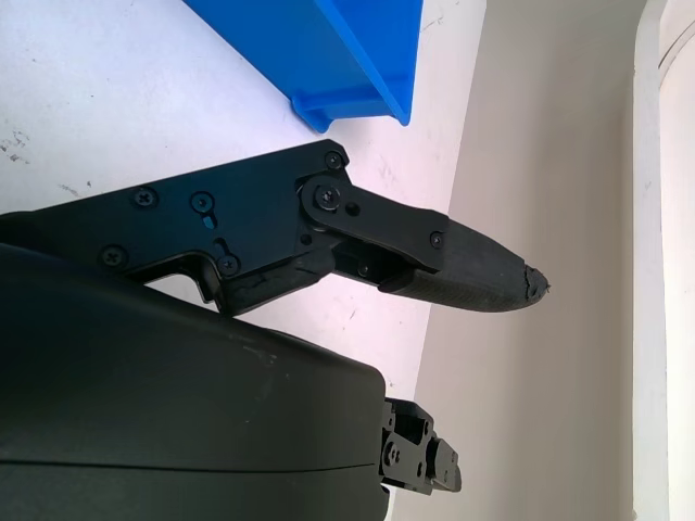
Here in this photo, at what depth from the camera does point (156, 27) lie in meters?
0.16

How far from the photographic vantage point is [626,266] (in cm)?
37.2

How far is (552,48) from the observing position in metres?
0.48

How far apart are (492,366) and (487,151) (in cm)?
23.7

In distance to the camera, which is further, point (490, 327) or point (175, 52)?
point (490, 327)

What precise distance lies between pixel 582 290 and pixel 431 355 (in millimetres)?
150

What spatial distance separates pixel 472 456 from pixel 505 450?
1.12 inches

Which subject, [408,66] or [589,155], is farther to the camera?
[589,155]

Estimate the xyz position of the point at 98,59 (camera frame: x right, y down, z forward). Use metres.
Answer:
(-0.085, -0.067, 0.140)

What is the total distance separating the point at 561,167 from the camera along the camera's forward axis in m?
0.43

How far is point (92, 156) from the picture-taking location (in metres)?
0.14

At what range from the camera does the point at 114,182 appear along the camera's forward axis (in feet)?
0.48

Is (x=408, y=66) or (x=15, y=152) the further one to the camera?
(x=408, y=66)

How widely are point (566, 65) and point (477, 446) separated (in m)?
0.41

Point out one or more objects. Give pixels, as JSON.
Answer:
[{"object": "tray", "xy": [348, 53]}]

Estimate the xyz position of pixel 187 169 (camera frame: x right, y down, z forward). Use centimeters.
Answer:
(-6.8, -3.7, 17.2)

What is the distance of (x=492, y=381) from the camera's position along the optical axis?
0.39m

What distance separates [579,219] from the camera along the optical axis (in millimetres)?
406
